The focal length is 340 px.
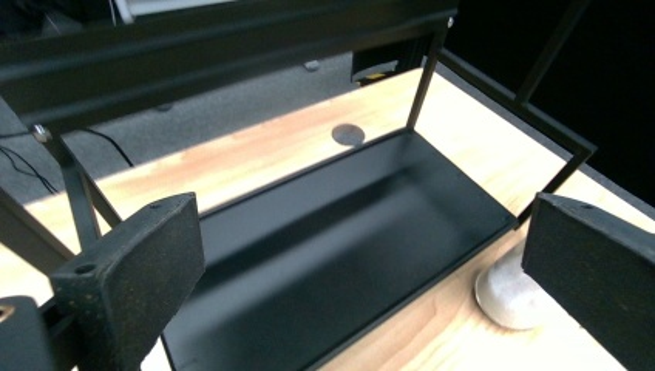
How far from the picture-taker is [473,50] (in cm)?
117.7

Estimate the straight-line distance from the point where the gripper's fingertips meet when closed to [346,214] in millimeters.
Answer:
250

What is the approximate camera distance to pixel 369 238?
0.34 metres

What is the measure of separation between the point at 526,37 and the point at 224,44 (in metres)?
1.10

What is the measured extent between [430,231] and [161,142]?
1.37 m

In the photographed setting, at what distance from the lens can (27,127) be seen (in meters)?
0.19

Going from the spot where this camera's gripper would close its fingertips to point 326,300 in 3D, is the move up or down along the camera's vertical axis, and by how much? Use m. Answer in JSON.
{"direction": "down", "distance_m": 0.094}

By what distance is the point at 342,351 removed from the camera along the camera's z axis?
0.27 m

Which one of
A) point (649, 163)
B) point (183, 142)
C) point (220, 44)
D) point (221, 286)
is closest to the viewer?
point (220, 44)

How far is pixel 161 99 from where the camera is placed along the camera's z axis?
0.22 meters

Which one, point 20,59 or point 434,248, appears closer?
point 20,59

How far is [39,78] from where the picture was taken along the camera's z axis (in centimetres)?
17.6

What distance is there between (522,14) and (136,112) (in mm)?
1152

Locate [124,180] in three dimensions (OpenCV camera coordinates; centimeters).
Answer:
(-23.5, -0.7, 38.5)

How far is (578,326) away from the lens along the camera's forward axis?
12.11 inches

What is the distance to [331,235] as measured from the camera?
342mm

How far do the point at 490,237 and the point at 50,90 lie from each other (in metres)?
0.38

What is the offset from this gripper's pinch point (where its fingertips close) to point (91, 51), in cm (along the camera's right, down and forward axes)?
(-13.9, -8.1, 6.9)

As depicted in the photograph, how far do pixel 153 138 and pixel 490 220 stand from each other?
4.728ft

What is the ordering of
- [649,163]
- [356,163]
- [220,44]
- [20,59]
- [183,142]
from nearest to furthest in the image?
[20,59] → [220,44] → [356,163] → [649,163] → [183,142]

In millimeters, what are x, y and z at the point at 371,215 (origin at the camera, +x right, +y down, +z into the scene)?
(47, 32, 363)

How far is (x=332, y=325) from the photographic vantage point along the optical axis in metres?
0.28

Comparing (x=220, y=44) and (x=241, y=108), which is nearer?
(x=220, y=44)

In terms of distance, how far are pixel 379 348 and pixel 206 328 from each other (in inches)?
5.75

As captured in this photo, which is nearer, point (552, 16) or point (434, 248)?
point (434, 248)

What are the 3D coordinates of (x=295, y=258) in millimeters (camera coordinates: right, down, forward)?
(-31, 70, 321)

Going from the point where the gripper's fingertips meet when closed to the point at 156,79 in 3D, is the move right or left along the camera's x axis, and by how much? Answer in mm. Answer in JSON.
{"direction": "left", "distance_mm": 118}
